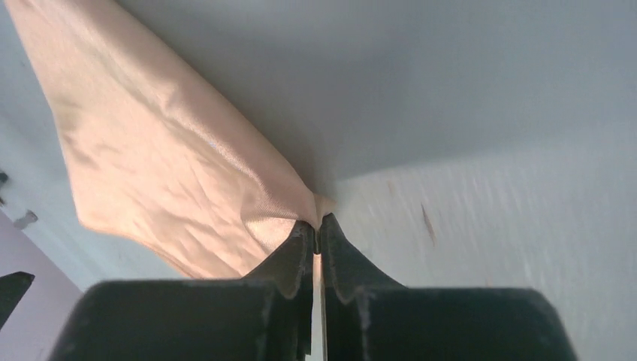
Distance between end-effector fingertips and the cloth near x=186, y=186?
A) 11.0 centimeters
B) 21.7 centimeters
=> A
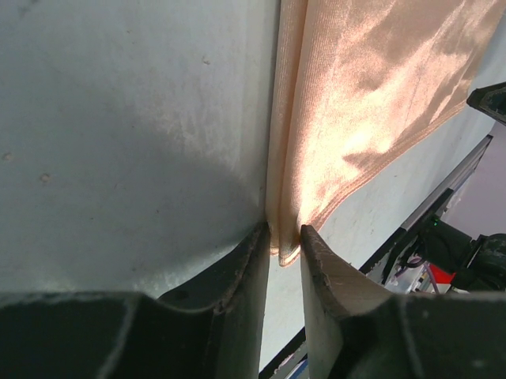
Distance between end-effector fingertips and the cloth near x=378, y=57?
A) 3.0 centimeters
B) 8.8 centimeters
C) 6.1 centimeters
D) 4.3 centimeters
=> B
